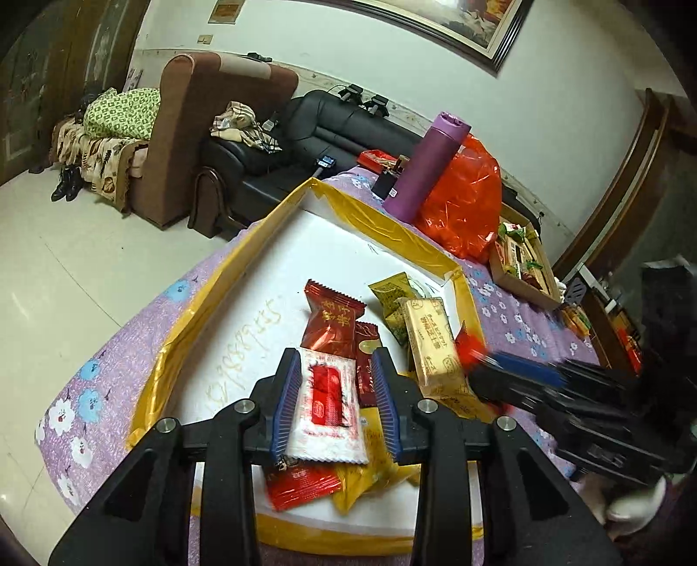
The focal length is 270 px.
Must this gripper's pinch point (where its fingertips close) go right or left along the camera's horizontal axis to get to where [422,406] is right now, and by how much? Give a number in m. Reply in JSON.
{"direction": "right", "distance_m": 0.027}

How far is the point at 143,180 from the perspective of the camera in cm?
102.4

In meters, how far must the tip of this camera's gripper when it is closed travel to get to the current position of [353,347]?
0.04

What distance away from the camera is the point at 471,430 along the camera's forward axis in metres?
0.06

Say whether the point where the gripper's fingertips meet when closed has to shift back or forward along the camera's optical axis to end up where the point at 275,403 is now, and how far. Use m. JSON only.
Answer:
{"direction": "back", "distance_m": 0.050}

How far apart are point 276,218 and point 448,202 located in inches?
13.78

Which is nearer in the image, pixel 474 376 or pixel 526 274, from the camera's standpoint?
pixel 474 376

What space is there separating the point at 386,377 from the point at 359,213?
0.26 metres

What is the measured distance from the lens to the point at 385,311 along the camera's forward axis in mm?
240

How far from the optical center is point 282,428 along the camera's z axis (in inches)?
3.00

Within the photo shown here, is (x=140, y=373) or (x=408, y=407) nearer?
(x=408, y=407)

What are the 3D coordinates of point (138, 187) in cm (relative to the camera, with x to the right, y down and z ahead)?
(-103.0, -51.3, 105.6)

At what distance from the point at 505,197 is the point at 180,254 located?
1.90m

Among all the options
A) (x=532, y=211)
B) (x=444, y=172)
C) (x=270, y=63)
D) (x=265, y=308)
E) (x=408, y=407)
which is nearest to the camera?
(x=408, y=407)

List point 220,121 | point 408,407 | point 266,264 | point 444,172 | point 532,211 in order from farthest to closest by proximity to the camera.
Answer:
point 532,211 > point 220,121 > point 444,172 > point 266,264 > point 408,407

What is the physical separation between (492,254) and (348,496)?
517 millimetres

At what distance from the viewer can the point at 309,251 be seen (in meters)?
0.27

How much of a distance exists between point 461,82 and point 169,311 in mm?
1903

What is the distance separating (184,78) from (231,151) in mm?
425

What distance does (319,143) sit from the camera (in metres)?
1.39

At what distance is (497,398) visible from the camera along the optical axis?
124 millimetres

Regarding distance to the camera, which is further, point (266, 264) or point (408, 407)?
point (266, 264)

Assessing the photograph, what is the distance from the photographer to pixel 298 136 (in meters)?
1.39

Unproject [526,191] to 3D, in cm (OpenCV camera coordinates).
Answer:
(132.8, -66.2, 144.7)

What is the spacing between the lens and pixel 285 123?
4.527 feet

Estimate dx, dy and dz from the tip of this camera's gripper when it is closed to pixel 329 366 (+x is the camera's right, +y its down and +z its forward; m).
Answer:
(-0.003, 0.007, 0.005)

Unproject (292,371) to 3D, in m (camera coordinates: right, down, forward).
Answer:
(-0.017, 0.034, 0.102)
